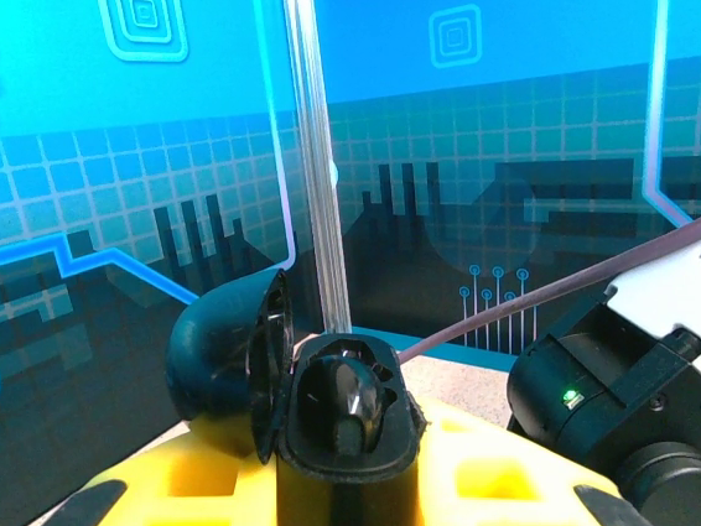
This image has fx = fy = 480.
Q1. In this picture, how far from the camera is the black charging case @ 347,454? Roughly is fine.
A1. 6cm

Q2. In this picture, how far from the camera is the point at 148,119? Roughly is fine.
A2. 60cm

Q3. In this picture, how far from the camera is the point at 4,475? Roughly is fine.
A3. 49cm

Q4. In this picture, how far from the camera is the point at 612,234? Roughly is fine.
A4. 64cm

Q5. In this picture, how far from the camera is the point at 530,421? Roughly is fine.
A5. 21cm

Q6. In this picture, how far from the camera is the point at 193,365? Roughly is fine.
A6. 6cm

